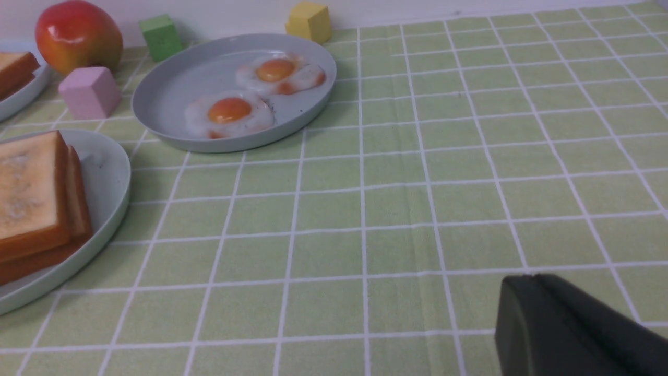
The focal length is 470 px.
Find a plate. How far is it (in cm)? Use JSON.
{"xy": [195, 73], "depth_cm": 49.1}
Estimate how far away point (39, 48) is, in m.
0.463
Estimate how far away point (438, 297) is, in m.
0.273
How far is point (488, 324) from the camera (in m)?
0.258
